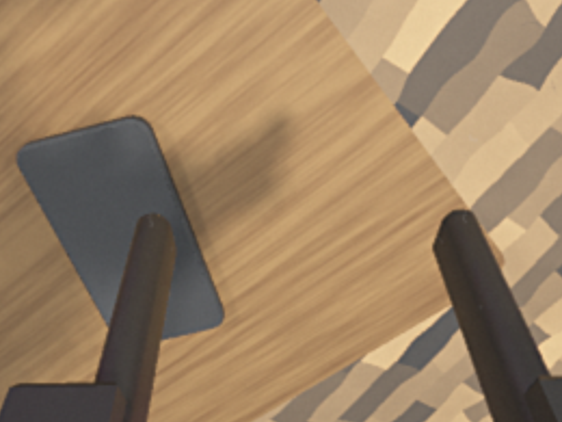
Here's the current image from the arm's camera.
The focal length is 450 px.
What is the depth value of the point at [353, 85]? Use millimeters.
213 mm.

how far away is the phone at [104, 208] from the camera in this shot
Use millimeters.
230 mm.

depth of the point at [29, 310]
Use millimeters.
274 mm.

Of the point at [165, 9] and the point at [184, 221], which one is farther from the camera?
The point at [184, 221].

Give me the depth of the point at [260, 27]. Use millimeters.
193 mm.

Say the depth of the point at [111, 48]. Use millimeters.
193 mm.

